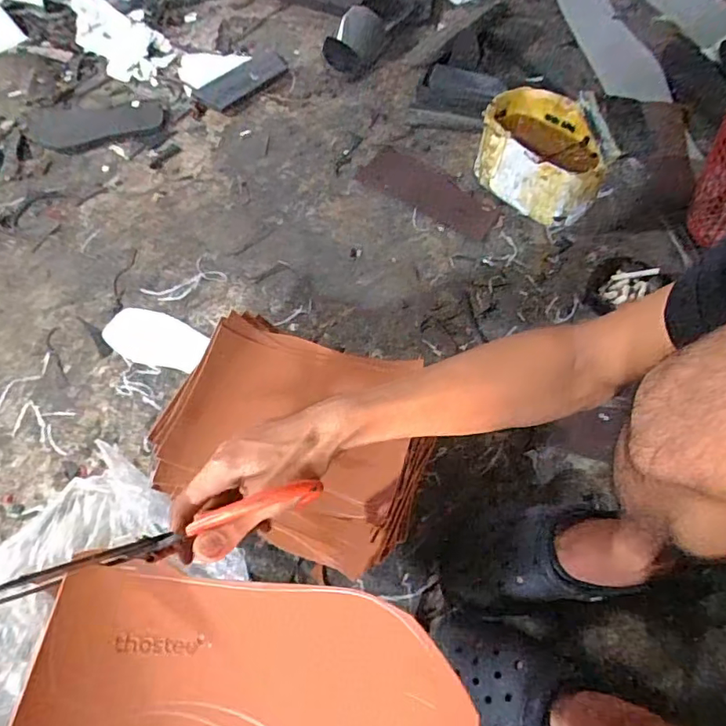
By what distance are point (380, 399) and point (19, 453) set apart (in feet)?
1.83

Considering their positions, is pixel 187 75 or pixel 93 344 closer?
pixel 93 344

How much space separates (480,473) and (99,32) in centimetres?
117.9

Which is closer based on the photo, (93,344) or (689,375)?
(689,375)

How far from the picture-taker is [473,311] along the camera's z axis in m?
0.78

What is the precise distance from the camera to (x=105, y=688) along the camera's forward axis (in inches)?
12.06

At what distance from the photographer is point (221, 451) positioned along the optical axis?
390 millimetres

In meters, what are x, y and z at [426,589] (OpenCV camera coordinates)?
(0.073, 0.261, 0.606)

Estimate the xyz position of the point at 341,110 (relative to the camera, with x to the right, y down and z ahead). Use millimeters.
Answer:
(-40, -472, 986)

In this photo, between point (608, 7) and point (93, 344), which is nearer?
point (93, 344)

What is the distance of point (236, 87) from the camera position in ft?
3.31

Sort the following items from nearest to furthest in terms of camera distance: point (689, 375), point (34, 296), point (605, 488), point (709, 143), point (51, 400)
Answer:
point (689, 375) < point (605, 488) < point (51, 400) < point (34, 296) < point (709, 143)

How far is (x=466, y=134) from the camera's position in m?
0.94

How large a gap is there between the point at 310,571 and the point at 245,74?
2.967 ft

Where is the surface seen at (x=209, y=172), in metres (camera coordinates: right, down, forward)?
(-0.269, -0.334, 0.926)

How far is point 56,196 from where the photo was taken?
36.10 inches

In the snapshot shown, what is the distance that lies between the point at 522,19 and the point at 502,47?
89 millimetres

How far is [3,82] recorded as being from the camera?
41.09 inches

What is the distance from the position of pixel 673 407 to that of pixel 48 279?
875 mm

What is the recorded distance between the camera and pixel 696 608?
58.2 cm

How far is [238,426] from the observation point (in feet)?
1.92

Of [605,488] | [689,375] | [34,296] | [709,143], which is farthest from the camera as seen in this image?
[709,143]

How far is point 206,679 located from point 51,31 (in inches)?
51.92
